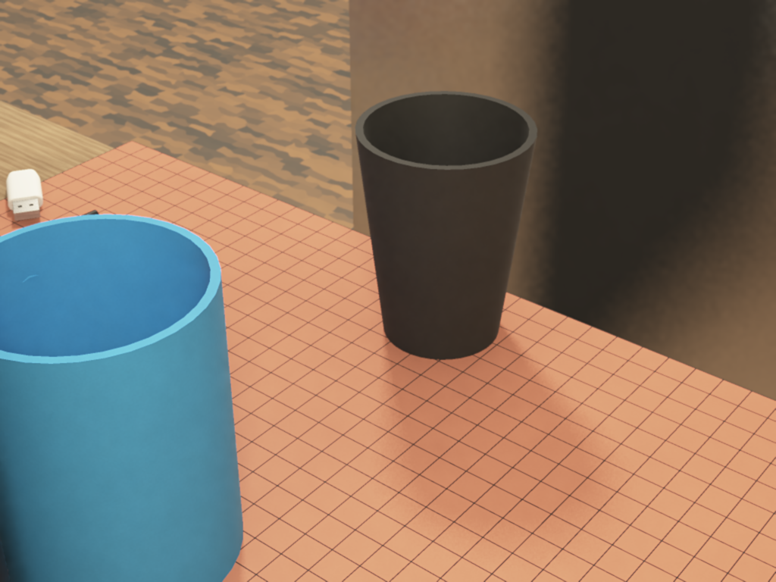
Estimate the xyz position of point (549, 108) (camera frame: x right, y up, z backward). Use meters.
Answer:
(0.118, 0.133, -0.911)

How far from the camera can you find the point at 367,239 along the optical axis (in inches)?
22.82

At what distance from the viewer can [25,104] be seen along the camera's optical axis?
2.52m

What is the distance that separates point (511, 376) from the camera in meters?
0.49

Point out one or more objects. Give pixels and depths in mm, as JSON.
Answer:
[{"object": "plug", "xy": [24, 194], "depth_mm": 601}, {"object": "mug", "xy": [117, 418], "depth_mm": 339}]

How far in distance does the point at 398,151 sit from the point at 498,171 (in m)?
0.07

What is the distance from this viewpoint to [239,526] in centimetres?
40.7

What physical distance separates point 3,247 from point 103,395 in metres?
0.07

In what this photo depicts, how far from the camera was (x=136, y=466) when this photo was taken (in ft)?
1.15

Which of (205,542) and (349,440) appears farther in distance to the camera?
(349,440)

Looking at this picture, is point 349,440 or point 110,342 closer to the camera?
point 110,342

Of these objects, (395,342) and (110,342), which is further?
(395,342)

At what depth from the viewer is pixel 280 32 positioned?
2.86 m

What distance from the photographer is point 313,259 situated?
56.4 centimetres

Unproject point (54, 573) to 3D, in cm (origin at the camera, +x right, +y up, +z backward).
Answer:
(-9.9, -8.3, -36.9)

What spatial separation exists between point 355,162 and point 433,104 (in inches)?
22.50

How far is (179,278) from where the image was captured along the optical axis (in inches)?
15.47

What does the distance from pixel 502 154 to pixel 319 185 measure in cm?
174.9
